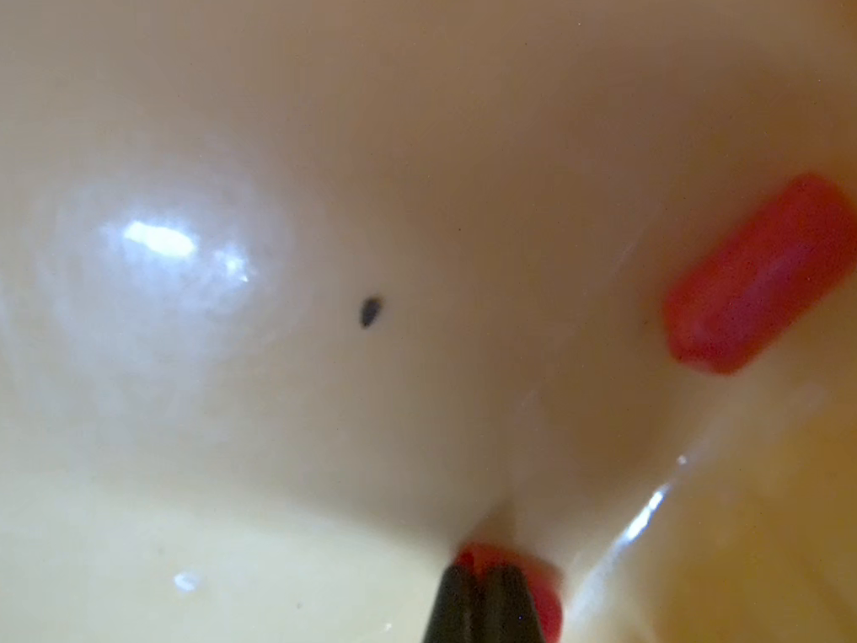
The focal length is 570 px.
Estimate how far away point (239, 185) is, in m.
0.067
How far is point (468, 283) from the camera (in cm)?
7.6
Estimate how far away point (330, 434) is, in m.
0.081
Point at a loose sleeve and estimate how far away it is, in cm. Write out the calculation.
Pixel: (763, 274)
Edges: (725, 236), (798, 319)
Span in pixels = √((798 - 725)² + (319 - 236)²) = 111 px
Physical span ≈ 1.5 cm
Depth = focal length · physical span / span in pixels = 570 · 1.5 / 111 = 7.7 cm
